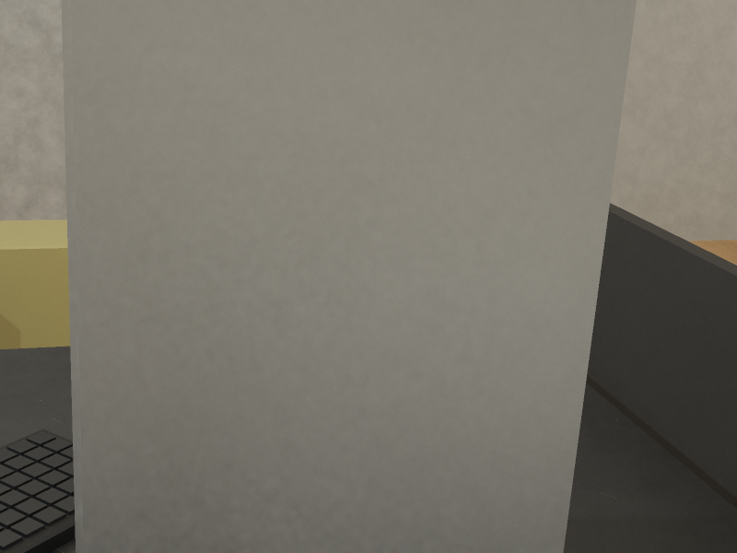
Q1. How distant is the surface at (368, 450) from the surface at (66, 335) (inches)?
A1. 72.2 inches

Q2. The surface at (368, 450) is how far from the camera (inches)?
A2. 14.9 inches

Q3. What's the length of the vector from the surface at (426, 159) to the surface at (261, 80) (inches)?
A3. 2.3 inches

Q4. What distance separates the surface at (5, 420) from the camera (inches)?
A4. 35.8 inches

